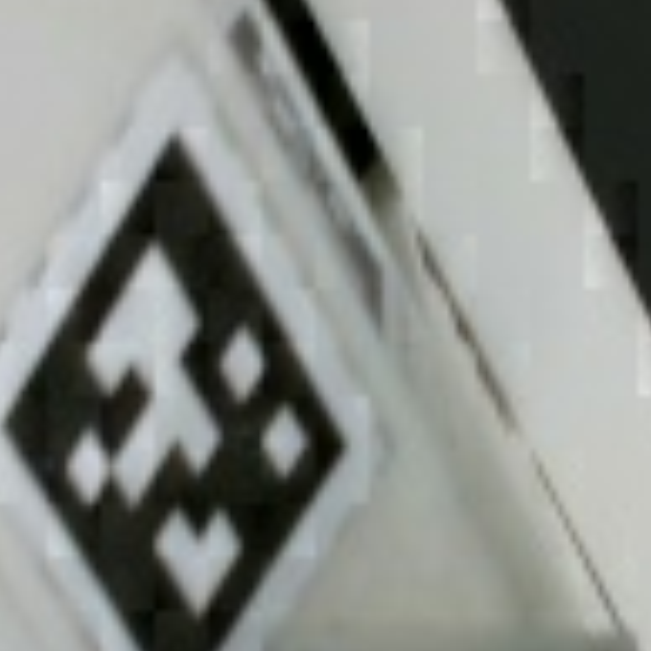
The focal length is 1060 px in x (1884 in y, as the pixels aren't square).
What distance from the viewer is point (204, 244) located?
86 millimetres

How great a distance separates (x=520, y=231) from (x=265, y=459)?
0.248ft

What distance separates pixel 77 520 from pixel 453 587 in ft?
0.104

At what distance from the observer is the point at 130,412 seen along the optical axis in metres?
0.088

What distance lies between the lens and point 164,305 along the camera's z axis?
3.42 inches

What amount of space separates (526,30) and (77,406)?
111mm

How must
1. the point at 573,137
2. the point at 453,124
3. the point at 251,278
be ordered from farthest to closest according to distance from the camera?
the point at 573,137 > the point at 453,124 > the point at 251,278

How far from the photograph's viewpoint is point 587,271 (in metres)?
0.156

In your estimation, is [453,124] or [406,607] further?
[453,124]

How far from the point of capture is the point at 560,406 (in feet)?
0.521

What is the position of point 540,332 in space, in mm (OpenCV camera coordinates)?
(32, 1, 157)

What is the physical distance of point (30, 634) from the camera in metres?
0.097

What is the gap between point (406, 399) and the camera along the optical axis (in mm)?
88

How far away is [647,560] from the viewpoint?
16.2 cm

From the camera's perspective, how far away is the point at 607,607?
164 millimetres

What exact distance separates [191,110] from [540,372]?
0.086m

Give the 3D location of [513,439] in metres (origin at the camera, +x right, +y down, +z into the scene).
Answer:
(0.029, 0.010, 0.161)

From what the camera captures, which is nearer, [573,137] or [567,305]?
[567,305]

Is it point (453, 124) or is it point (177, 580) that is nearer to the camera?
point (177, 580)

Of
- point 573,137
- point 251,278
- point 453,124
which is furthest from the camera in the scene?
point 573,137

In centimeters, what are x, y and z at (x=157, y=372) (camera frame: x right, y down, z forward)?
(-1.4, 0.2, 8.8)
